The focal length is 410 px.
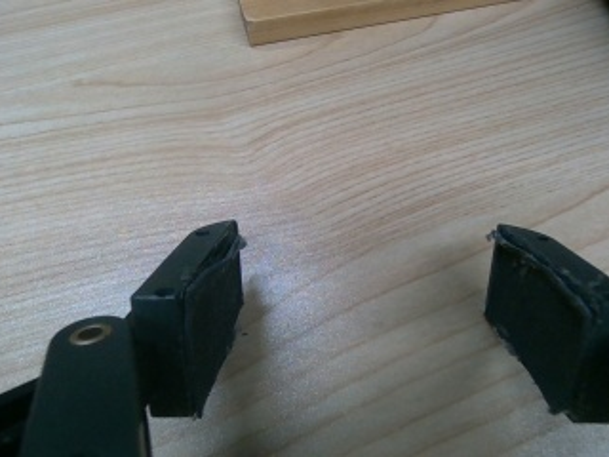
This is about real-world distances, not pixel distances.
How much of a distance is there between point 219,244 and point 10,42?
14.5cm

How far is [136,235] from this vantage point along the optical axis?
0.119 metres

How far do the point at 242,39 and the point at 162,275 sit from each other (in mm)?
121

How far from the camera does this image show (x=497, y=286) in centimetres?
8.8

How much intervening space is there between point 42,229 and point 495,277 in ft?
0.398

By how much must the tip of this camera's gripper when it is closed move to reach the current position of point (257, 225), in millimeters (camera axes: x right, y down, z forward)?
(-29, -8, 7)

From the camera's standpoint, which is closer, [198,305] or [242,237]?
[198,305]

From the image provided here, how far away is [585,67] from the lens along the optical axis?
14.9cm

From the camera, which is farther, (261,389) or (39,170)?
(39,170)

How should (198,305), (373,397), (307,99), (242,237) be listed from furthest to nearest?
(307,99) → (242,237) → (373,397) → (198,305)

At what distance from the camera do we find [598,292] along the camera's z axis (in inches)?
2.47

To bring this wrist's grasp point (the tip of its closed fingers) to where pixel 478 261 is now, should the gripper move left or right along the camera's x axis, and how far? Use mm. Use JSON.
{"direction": "right", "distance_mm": 33}

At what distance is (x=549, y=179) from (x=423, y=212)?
0.140 ft

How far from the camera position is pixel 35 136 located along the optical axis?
0.139 metres

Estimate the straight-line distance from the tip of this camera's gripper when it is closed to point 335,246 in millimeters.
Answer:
8

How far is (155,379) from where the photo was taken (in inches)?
2.70

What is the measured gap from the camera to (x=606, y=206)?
0.390ft

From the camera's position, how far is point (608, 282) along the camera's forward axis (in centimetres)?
6.5

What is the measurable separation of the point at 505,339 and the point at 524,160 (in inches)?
2.49

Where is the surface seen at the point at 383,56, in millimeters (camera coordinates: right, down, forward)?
(30, -65, 154)

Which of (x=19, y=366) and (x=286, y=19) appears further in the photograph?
(x=286, y=19)

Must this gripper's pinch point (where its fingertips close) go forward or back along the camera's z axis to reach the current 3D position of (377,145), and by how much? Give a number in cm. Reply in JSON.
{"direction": "forward", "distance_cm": 2.0}

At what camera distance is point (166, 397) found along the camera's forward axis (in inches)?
2.72

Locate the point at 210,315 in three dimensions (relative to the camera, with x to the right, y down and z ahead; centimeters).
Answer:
(-1.7, 1.6, 7.6)

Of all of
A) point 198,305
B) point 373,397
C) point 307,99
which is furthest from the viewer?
point 307,99

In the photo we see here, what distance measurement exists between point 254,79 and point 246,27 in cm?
2.5

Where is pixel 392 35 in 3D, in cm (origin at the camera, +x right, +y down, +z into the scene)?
(3.5, -7.6, 16.0)
